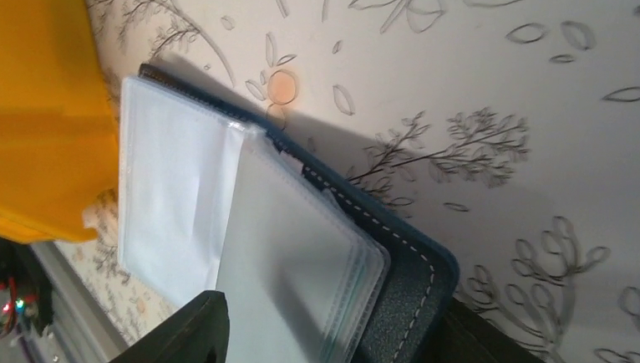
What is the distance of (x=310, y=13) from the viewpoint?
105 millimetres

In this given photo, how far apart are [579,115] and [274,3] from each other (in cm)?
8.9

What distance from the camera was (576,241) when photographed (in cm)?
7.3

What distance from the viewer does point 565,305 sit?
0.08 meters

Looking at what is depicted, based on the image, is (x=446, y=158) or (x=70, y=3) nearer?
(x=446, y=158)

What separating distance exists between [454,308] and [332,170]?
1.90 inches

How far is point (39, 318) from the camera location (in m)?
0.34

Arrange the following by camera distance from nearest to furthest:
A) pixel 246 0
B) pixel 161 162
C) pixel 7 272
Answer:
pixel 246 0, pixel 161 162, pixel 7 272

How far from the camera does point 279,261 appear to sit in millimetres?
106

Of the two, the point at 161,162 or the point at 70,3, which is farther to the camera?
the point at 70,3

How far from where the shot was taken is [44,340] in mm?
370

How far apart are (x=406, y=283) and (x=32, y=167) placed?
0.17m

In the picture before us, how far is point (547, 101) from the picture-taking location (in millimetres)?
73

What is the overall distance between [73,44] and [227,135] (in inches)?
5.14

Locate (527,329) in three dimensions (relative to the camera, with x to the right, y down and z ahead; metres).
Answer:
(0.048, 0.034, 0.082)

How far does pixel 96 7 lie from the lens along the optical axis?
18.8 centimetres

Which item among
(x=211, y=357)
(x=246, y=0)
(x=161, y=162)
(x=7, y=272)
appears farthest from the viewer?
(x=7, y=272)

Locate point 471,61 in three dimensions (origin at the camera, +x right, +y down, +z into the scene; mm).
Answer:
(34, -27, 80)

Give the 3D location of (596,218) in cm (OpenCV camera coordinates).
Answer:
(5.5, 0.7, 7.1)

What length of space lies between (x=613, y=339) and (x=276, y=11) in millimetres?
120

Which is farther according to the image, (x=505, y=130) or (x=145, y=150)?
(x=145, y=150)

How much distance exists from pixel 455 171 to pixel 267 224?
5.6cm

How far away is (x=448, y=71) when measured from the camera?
0.275ft
